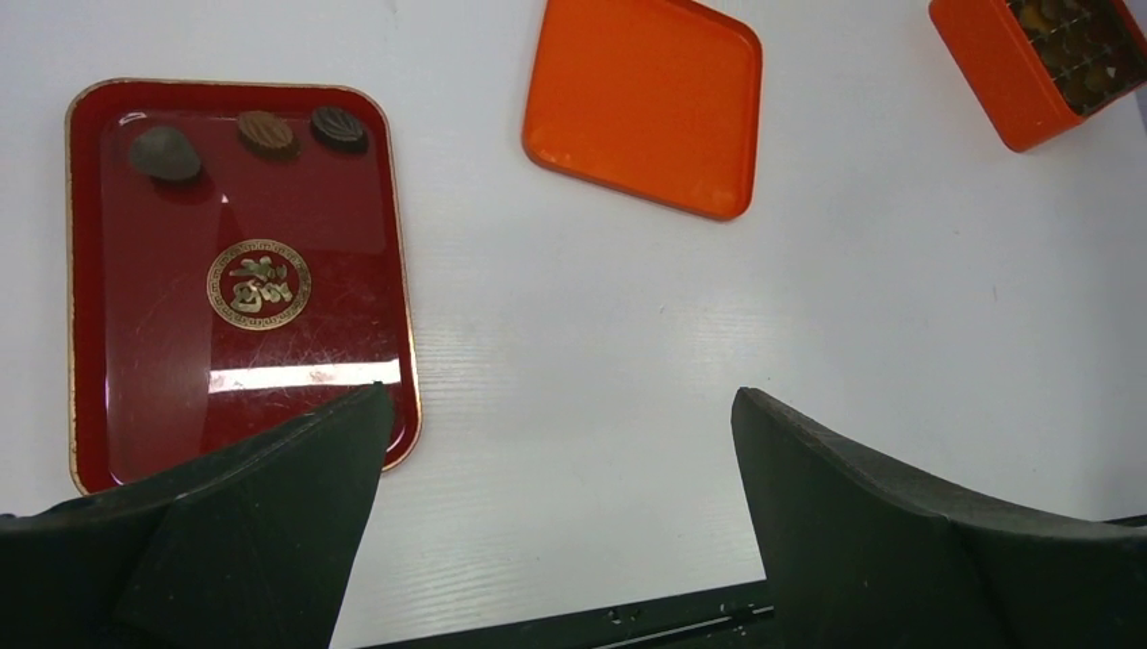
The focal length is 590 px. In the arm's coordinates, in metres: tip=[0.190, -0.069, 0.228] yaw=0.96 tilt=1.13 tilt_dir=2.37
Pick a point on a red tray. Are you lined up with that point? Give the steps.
Red tray: at (196, 372)
Where the gripper would land if lowered vertically: (463, 431)
Gap right in the image ≈ -0.149 m
Gap up in the image ≈ 0.029 m
Image right, in the arm's axes = (cos(yaw), sin(yaw)) = (cos(0.96), sin(0.96)) = (0.574, 0.819)
Image up, in the arm's axes = (-sin(yaw), cos(yaw)) = (-0.819, 0.574)
Move = gap right · image right + gap up · image up = -0.149 · (0.574, 0.819) + 0.029 · (-0.819, 0.574) = (-0.109, -0.105) m
Goal = tip + move = (0.190, -0.069) + (-0.109, -0.105) = (0.081, -0.174) m
Distance to move = √((-0.109)² + (-0.105)²) = 0.151 m
Lined up (within 0.02 m)? 0.151 ≥ 0.02, so no
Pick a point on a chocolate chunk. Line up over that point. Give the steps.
Chocolate chunk: at (336, 127)
Where the gripper would land if lowered vertically: (463, 431)
Gap right in the image ≈ -0.090 m
Gap up in the image ≈ 0.184 m
Image right, in the arm's axes = (cos(yaw), sin(yaw)) = (cos(0.96), sin(0.96)) = (0.574, 0.819)
Image up, in the arm's axes = (-sin(yaw), cos(yaw)) = (-0.819, 0.574)
Move = gap right · image right + gap up · image up = -0.090 · (0.574, 0.819) + 0.184 · (-0.819, 0.574) = (-0.202, 0.032) m
Goal = tip + move = (0.190, -0.069) + (-0.202, 0.032) = (-0.012, -0.037) m
Distance to move = √((-0.202)² + 0.032²) = 0.205 m
Lined up before moving (within 0.02 m)? 0.205 ≥ 0.02, so no
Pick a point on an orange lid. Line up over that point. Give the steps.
Orange lid: at (643, 108)
Where the gripper would land if lowered vertically: (463, 431)
Gap right in the image ≈ 0.124 m
Gap up in the image ≈ 0.248 m
Image right, in the arm's axes = (cos(yaw), sin(yaw)) = (cos(0.96), sin(0.96)) = (0.574, 0.819)
Image up, in the arm's axes = (-sin(yaw), cos(yaw)) = (-0.819, 0.574)
Move = gap right · image right + gap up · image up = 0.124 · (0.574, 0.819) + 0.248 · (-0.819, 0.574) = (-0.132, 0.244) m
Goal = tip + move = (0.190, -0.069) + (-0.132, 0.244) = (0.058, 0.175) m
Distance to move = √((-0.132)² + 0.244²) = 0.277 m
Lined up before moving (within 0.02 m)? 0.277 ≥ 0.02, so no
